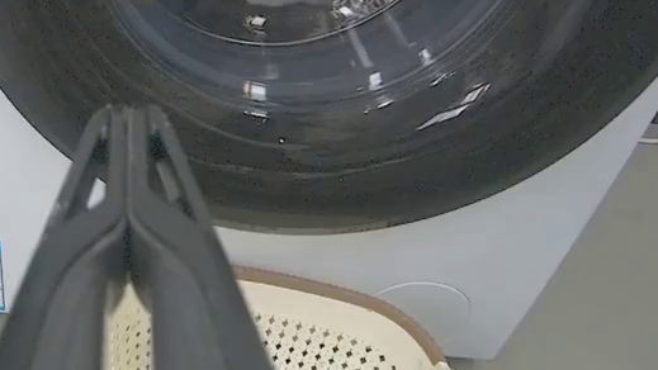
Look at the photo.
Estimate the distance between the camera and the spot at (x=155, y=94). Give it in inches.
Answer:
17.9
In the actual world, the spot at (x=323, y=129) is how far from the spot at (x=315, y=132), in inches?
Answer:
0.3
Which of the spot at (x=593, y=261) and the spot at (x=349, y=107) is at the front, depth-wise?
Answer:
spot at (x=349, y=107)
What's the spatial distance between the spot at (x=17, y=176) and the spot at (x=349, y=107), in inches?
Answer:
11.3
